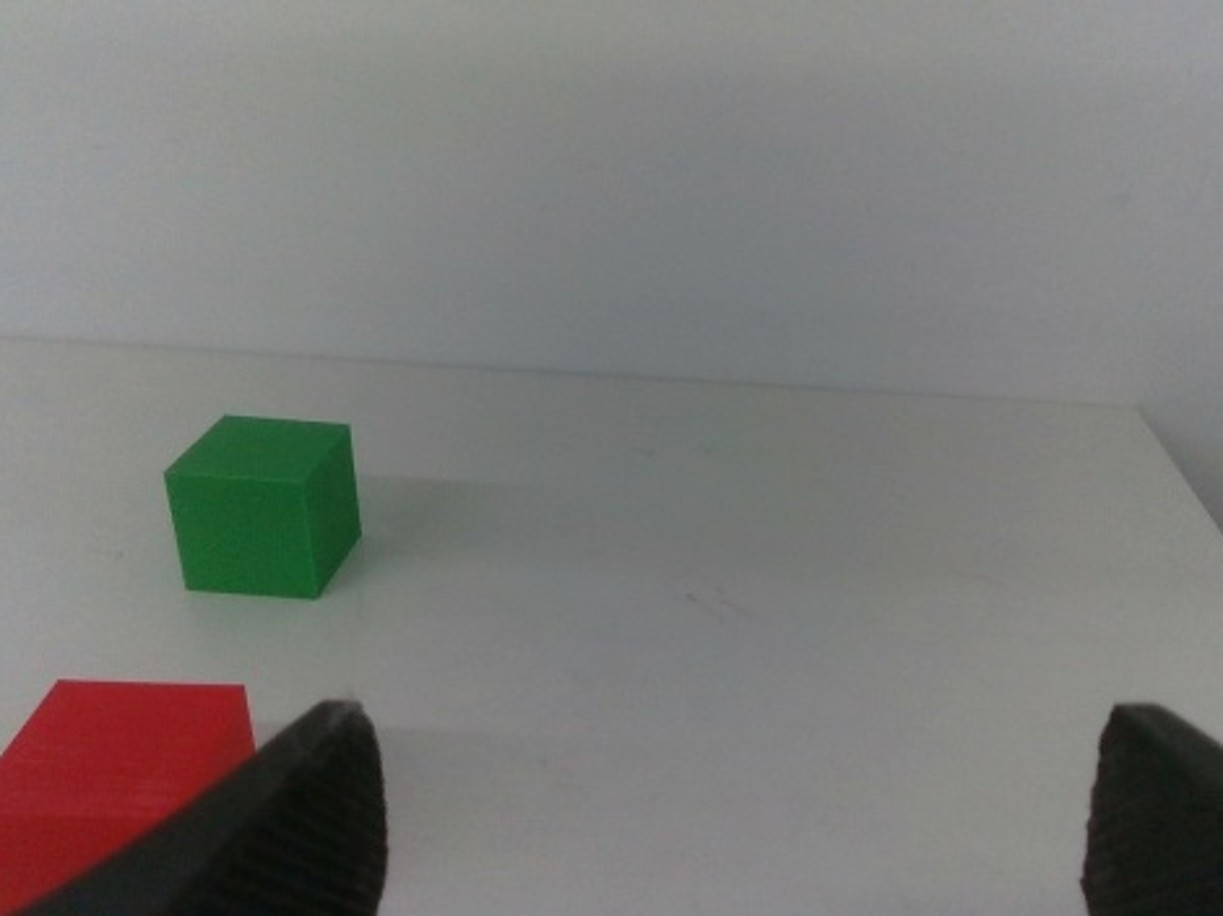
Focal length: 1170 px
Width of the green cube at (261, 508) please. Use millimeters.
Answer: Around 70 millimeters across.
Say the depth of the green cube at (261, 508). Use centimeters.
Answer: The green cube at (261, 508) sits about 42.5 centimeters away.
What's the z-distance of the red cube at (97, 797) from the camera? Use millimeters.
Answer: It's roughly 270 millimeters from the lens.
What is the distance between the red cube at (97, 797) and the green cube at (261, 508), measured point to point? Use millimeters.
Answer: Roughly 168 millimeters.
